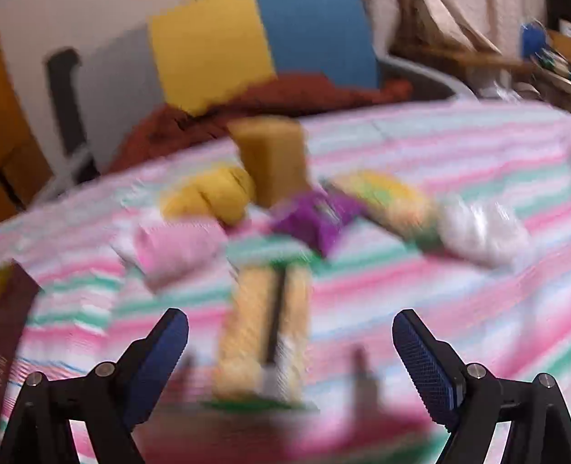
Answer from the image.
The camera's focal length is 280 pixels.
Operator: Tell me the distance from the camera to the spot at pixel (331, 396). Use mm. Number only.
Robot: 131
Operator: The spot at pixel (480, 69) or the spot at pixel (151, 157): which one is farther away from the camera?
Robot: spot at pixel (480, 69)
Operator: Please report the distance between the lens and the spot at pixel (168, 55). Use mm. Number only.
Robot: 752
